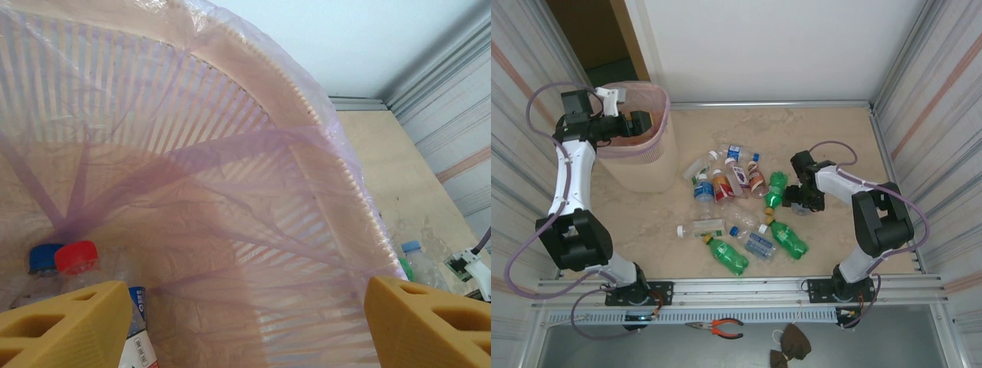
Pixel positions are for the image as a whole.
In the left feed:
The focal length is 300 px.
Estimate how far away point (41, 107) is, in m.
0.164
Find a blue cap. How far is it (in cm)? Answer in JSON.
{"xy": [42, 257], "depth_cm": 27.4}
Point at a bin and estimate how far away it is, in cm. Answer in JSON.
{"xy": [322, 122], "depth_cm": 13.4}
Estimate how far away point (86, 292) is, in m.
0.082
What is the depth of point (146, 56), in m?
0.148
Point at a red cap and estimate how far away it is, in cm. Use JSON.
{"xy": [75, 255], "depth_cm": 25.1}
